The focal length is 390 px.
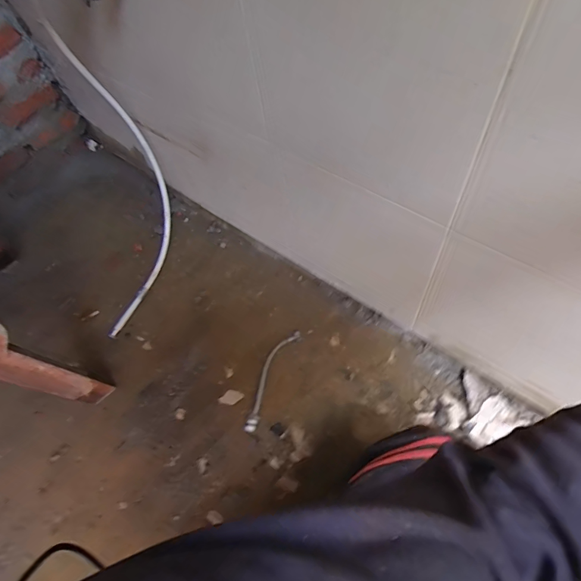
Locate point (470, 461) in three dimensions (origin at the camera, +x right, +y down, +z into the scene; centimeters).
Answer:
(10.3, 9.7, 22.1)

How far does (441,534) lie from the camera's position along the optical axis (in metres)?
0.17

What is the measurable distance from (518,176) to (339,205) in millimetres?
437

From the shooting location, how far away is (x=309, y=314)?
3.007 feet

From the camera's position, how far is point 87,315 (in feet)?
3.08

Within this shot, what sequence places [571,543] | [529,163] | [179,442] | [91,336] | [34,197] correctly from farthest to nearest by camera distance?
1. [34,197]
2. [91,336]
3. [179,442]
4. [529,163]
5. [571,543]

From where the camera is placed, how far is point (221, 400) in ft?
2.74

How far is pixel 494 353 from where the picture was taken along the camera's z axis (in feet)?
2.27

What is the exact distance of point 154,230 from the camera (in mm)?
1057

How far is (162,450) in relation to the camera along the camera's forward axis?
0.81 metres

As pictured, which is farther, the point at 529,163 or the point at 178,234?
the point at 178,234

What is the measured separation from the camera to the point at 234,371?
86.5cm

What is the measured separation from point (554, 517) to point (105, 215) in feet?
3.76

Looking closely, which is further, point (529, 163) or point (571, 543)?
point (529, 163)

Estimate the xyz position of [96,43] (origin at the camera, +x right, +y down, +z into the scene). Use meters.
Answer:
(-0.390, -0.497, 0.779)

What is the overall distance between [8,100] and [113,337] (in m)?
0.58

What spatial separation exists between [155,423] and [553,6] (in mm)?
876

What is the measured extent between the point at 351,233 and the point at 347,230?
0.01 metres

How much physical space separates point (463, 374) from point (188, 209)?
2.635 feet

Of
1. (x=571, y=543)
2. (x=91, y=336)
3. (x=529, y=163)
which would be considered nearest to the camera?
(x=571, y=543)

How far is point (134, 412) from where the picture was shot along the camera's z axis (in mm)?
834

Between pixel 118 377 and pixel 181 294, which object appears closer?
pixel 118 377

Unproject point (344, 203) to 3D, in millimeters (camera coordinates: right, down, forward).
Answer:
(115, -183, 821)
